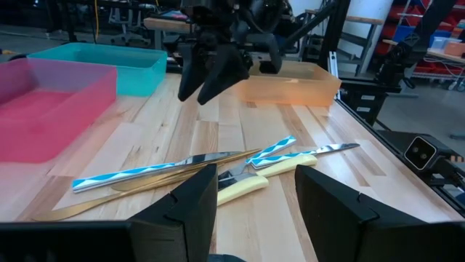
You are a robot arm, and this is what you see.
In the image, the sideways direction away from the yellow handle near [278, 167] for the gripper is left.
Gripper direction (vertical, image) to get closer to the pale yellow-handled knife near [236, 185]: down.
